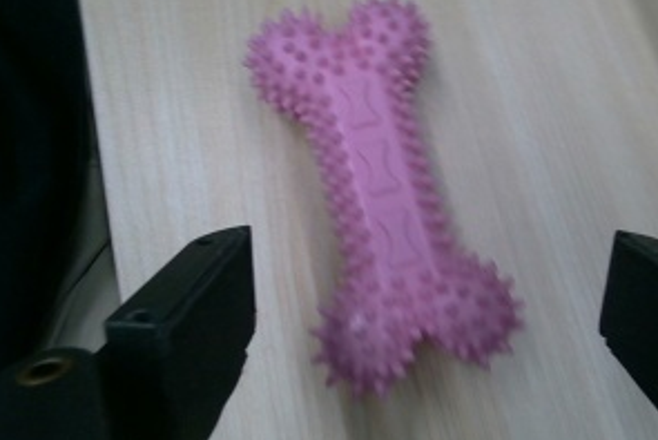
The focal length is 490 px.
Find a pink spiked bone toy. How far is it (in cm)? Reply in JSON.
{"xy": [418, 291], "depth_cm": 13.0}
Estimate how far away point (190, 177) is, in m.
0.17
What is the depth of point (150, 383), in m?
0.06
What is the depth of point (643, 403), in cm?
15.1
